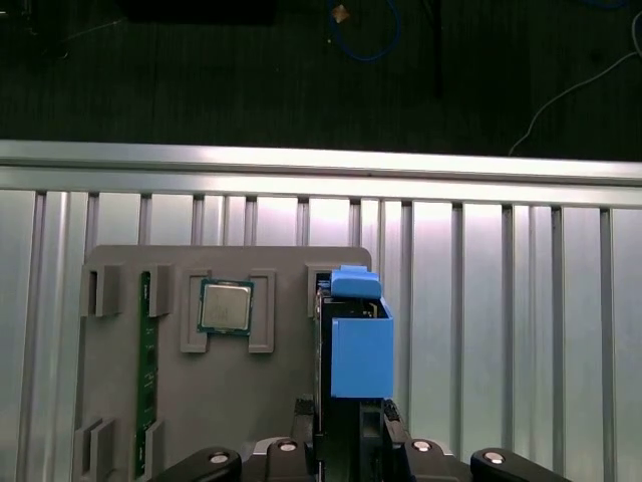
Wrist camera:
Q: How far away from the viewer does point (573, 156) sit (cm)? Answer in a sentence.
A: Its depth is about 115.3 centimetres.
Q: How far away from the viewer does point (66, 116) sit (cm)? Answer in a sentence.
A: Its depth is about 109.8 centimetres.
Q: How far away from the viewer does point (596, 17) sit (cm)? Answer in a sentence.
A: Its depth is about 118.1 centimetres.
